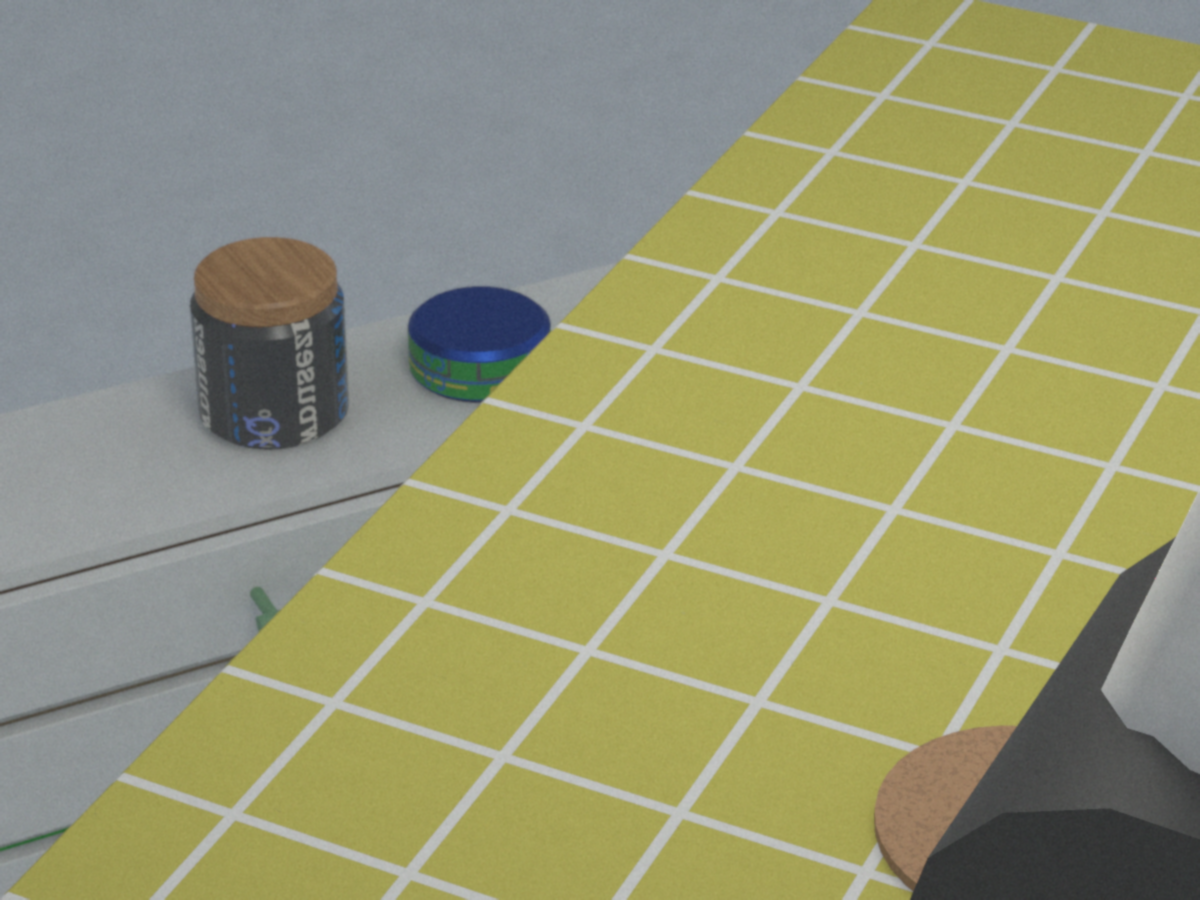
**distance from camera to point (913,782)?**
85.0 centimetres

**Okay, point (1091,230) versus point (932,802): which one's closer to the camera?**
point (932,802)

**Depth estimate for point (954,791), please.**
84.6 centimetres

**In this picture, how far from the camera is point (1112,103)?**
123.2 centimetres

**Is point (131,372) farther from the camera than point (930,778), or is it the other way around?**
point (131,372)

